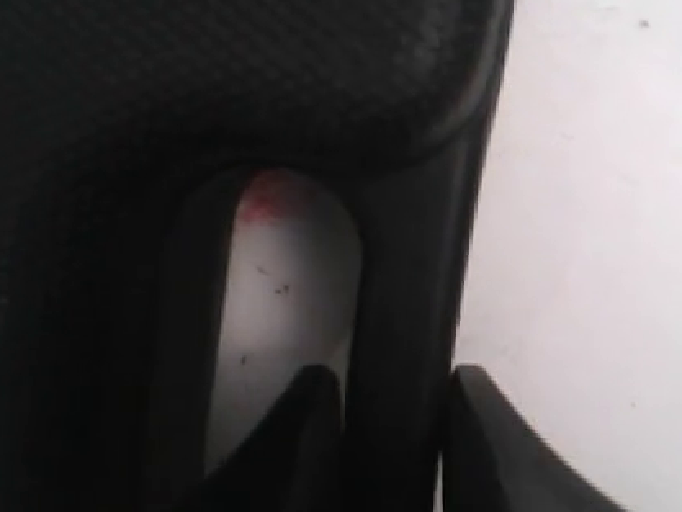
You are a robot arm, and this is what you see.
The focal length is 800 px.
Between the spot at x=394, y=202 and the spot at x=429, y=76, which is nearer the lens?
The spot at x=429, y=76
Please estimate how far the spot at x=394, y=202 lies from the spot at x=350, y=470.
Approx. 36 mm
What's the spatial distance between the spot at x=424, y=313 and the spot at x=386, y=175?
Approx. 19 mm
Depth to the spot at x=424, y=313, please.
Approx. 102 mm
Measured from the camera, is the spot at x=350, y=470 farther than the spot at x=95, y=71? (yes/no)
Yes
